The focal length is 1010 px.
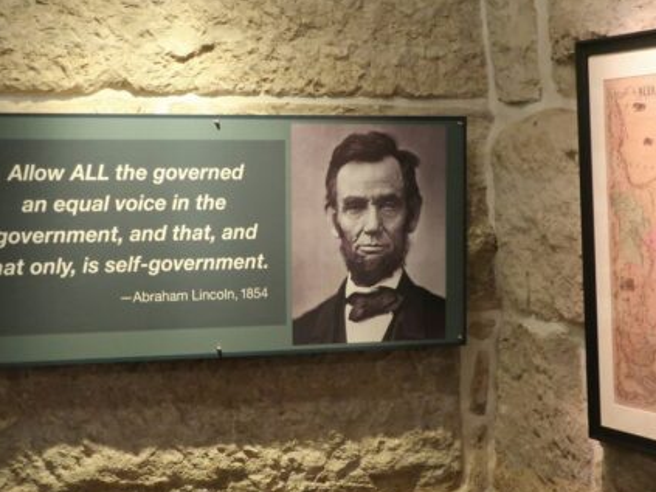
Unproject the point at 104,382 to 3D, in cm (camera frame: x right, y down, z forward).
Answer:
(-37, 23, 168)

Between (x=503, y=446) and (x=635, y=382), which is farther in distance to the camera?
(x=503, y=446)

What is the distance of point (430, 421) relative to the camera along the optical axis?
1.84m

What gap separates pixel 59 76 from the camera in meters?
1.64

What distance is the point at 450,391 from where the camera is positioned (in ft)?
6.06

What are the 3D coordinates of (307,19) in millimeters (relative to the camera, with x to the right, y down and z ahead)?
(-35, -389, 1742)

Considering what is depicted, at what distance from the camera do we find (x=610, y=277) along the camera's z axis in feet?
5.00

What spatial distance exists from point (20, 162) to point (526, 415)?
3.10 ft

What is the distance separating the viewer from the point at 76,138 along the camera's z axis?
161 centimetres

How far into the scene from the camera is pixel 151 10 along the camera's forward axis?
5.47 feet

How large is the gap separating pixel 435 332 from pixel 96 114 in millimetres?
688

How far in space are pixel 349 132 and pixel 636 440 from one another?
67cm

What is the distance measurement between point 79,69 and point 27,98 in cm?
10

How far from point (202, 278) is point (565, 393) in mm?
619

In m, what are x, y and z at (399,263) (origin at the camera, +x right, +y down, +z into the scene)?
(0.12, 0.03, 1.76)

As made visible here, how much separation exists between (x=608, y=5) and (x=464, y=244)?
48cm

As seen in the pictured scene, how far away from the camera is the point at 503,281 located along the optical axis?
1824 mm

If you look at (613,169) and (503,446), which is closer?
(613,169)

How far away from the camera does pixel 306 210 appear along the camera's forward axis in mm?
1722

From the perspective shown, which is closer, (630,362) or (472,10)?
(630,362)

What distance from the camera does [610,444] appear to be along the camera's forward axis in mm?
1556
